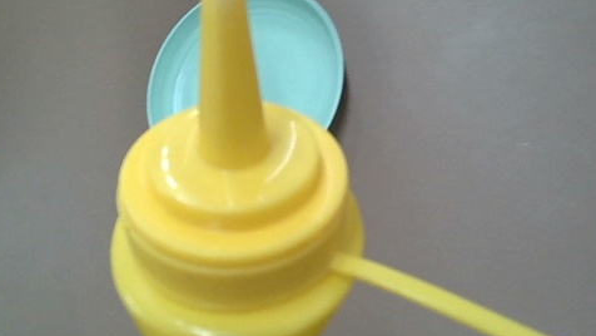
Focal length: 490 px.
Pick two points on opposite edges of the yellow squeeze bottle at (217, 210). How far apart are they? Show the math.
Actual span ≈ 5.7 cm
Edges: (113, 267), (338, 146)
Apparent span = √((338 − 113)² + (267 − 146)²) = 255 px
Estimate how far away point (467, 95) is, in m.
0.390
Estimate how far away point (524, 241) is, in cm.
35.3
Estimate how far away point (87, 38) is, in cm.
56.0
